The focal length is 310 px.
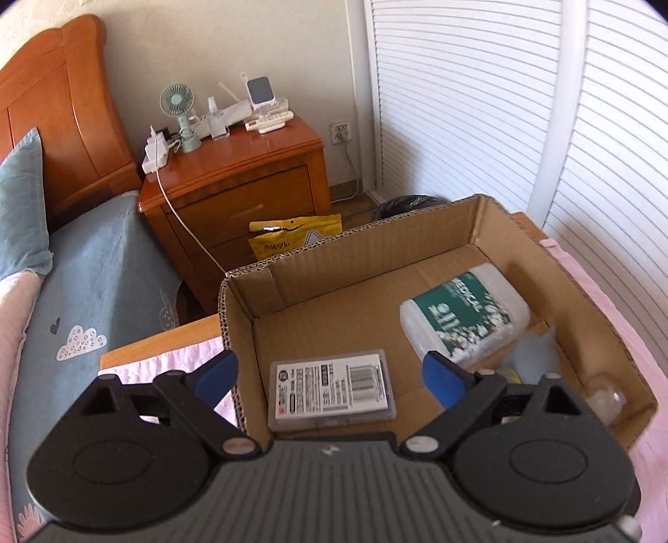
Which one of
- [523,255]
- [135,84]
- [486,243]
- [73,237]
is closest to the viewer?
[523,255]

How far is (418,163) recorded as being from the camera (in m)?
0.941

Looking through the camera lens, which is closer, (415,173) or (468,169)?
(468,169)

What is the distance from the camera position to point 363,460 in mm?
54

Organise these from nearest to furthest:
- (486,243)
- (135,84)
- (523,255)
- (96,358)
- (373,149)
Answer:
(523,255)
(486,243)
(96,358)
(135,84)
(373,149)

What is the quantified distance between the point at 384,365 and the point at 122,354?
0.902ft

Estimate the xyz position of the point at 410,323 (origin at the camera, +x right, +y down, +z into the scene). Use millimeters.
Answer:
(58, 31, 220)

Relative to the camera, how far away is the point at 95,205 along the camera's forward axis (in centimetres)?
70.5

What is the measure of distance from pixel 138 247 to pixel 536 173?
874 mm

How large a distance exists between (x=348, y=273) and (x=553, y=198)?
0.459 m

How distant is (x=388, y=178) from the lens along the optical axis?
1183 millimetres

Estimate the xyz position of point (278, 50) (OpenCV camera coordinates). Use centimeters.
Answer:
(-17.0, -75.1, 80.5)

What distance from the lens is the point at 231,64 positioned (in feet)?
2.558

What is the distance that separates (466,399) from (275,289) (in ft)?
0.655

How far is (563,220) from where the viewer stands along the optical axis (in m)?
0.450

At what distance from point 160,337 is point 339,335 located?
0.187 m

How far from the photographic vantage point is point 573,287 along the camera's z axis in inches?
7.18

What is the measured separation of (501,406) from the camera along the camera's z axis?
0.252 ft

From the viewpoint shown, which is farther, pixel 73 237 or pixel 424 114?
pixel 424 114

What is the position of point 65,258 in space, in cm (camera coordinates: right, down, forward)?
(-65.0, -5.4, 55.8)

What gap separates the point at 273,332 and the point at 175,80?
0.926 metres

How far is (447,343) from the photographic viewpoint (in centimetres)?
19.1

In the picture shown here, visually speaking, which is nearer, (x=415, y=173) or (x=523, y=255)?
(x=523, y=255)
